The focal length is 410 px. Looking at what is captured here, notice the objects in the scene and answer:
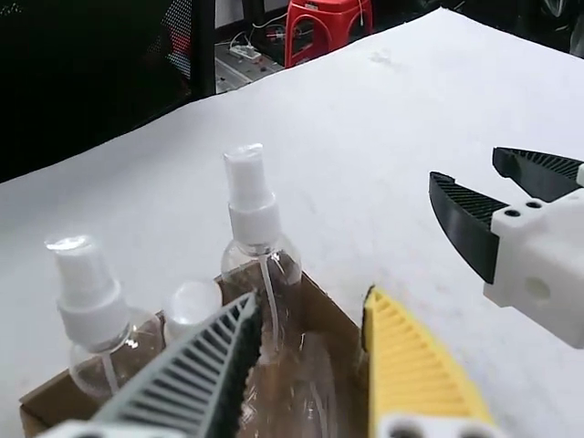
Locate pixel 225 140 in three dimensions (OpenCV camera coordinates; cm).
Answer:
(-7.0, -8.3, 42.8)

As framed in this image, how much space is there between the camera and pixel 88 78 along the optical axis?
17.95 inches

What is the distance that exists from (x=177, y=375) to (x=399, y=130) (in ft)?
1.267

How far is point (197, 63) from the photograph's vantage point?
53.4 centimetres

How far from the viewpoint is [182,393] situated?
8.6cm

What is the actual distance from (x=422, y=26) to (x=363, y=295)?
18.30 inches

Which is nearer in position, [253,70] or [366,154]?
[366,154]

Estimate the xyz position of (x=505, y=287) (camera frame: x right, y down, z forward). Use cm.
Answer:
(7.8, 2.5, 15.2)

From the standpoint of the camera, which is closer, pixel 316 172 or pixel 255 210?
pixel 255 210

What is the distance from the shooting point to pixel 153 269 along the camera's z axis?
318 mm

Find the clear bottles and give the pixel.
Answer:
[260,263]

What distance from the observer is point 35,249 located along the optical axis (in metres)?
0.335

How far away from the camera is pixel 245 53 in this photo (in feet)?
6.197

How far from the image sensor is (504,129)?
423 mm

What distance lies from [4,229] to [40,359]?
140 millimetres

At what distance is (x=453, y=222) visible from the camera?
0.168 m

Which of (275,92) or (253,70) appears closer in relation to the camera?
(275,92)

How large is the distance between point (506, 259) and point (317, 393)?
0.147 m
